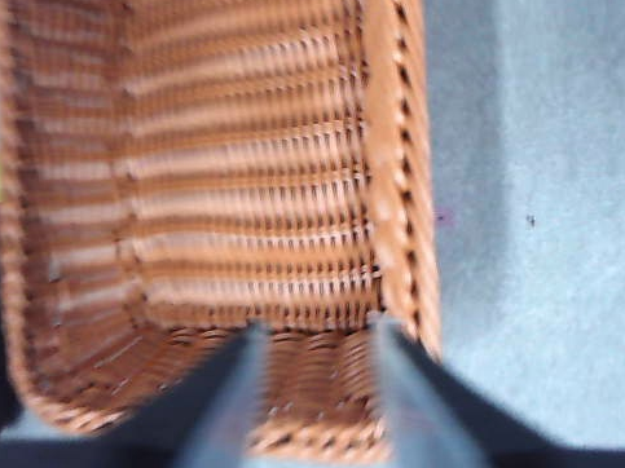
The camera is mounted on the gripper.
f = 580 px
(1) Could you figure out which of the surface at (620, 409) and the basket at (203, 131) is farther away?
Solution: The basket at (203, 131)
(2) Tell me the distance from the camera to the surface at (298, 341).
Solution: Approximately 0.27 m
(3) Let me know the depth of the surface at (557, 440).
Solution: Approximately 0.25 m
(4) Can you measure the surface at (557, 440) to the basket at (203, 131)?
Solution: Approximately 0.21 m
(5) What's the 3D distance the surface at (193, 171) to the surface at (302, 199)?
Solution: Approximately 0.06 m
